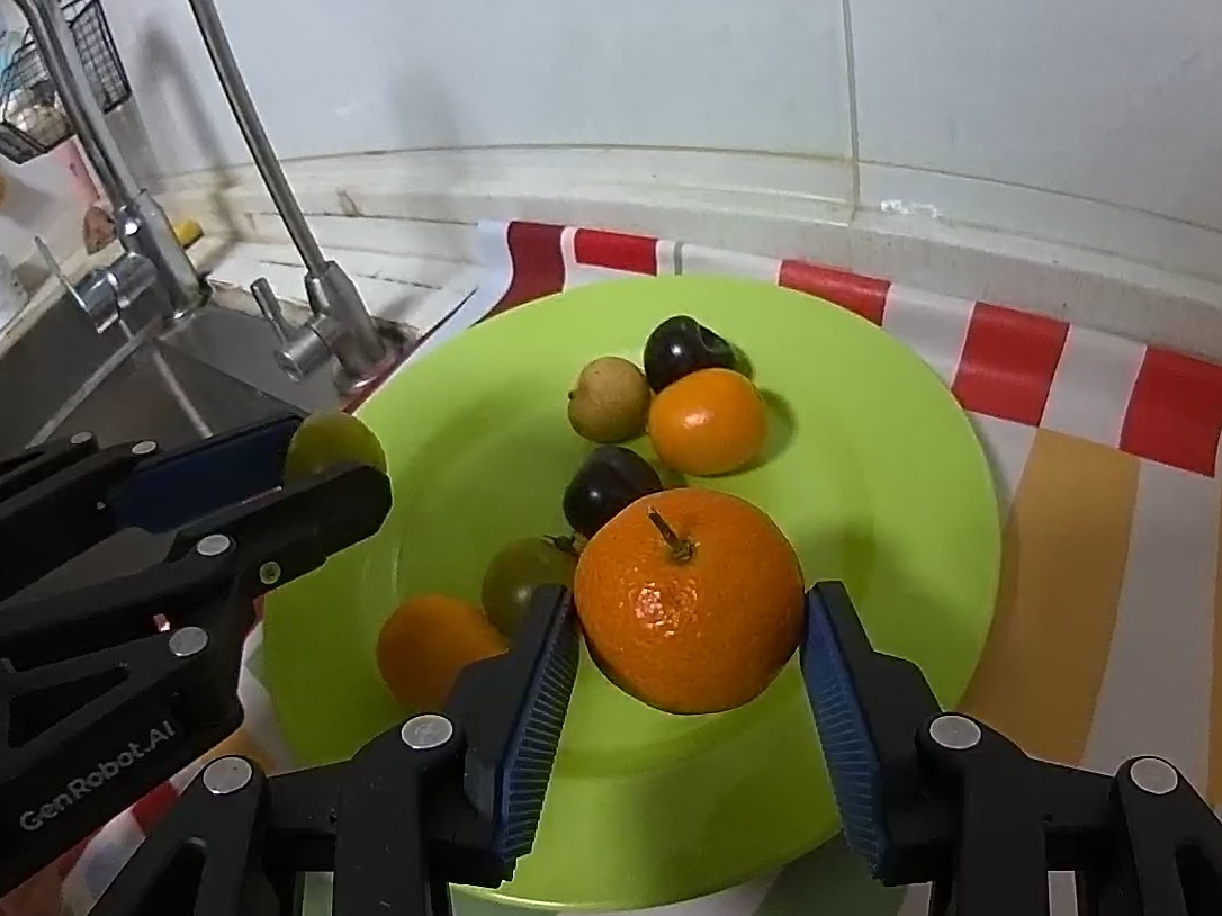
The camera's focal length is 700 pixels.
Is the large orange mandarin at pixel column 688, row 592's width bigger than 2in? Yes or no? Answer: No.
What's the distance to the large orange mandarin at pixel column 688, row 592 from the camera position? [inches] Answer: 4.2in, roughly.
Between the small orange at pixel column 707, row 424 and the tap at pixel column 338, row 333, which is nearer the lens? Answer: The small orange, it seems.
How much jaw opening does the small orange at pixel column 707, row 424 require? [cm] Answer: The small orange at pixel column 707, row 424: about 3.4cm.
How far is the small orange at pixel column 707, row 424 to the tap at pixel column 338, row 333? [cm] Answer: It comes to 20.1cm.
